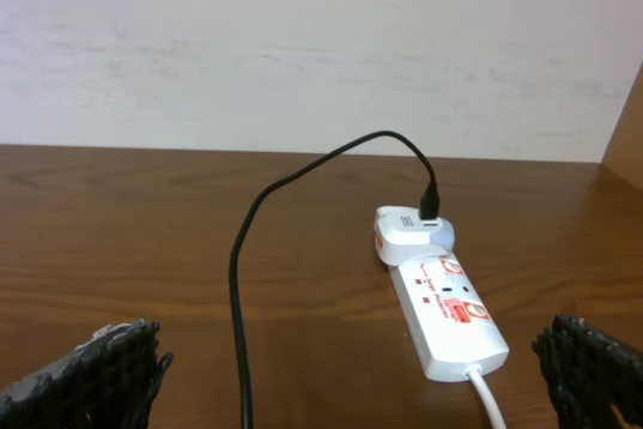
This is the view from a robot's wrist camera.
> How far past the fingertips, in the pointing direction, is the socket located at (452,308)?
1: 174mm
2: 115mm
1
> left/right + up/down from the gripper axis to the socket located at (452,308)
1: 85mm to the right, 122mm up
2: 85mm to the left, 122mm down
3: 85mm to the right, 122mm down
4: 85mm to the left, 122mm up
3
